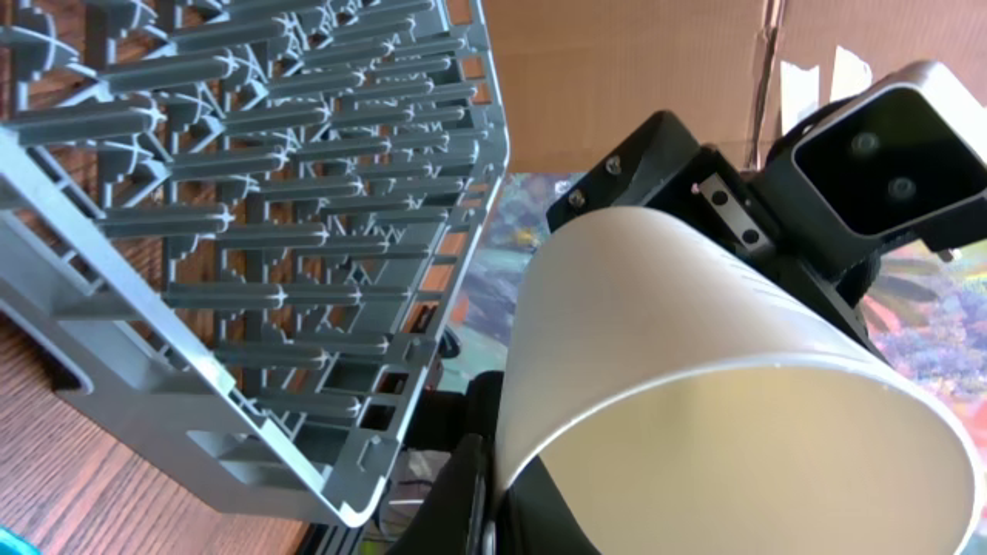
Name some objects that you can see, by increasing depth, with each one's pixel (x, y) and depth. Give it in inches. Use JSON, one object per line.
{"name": "gray plastic dish rack", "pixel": [245, 233], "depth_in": 12.4}
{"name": "cardboard box", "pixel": [577, 77], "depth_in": 31.2}

